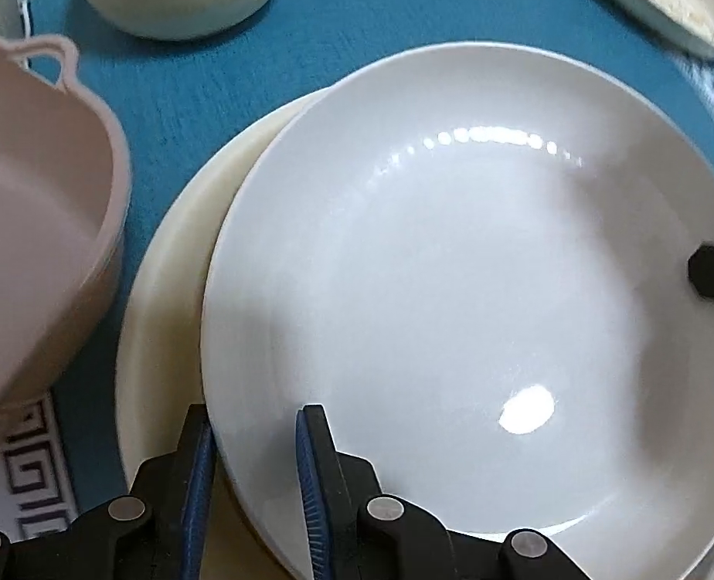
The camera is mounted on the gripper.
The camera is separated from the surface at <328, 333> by 0.141 meters.
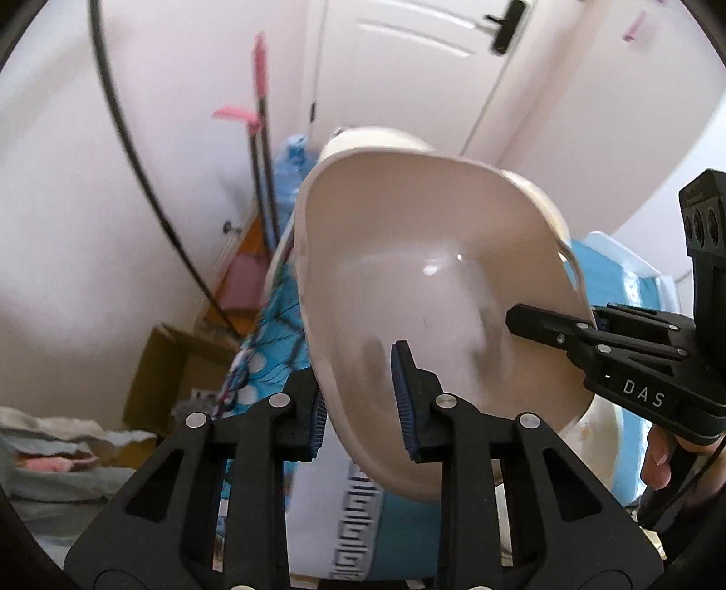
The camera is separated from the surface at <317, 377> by 0.083 meters.
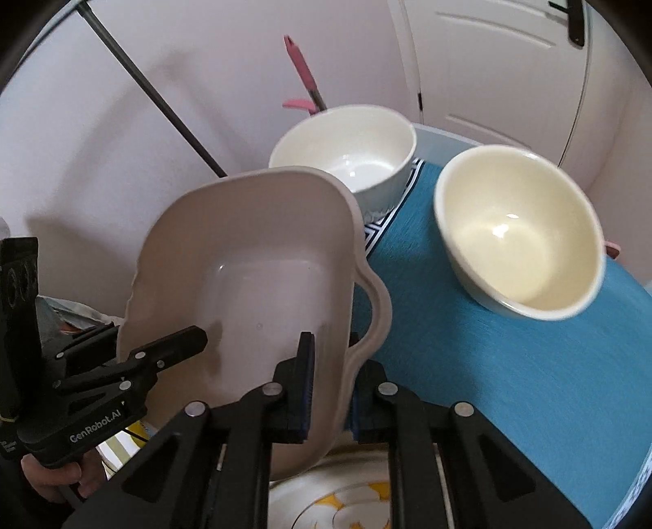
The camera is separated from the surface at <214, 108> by 0.428 meters.
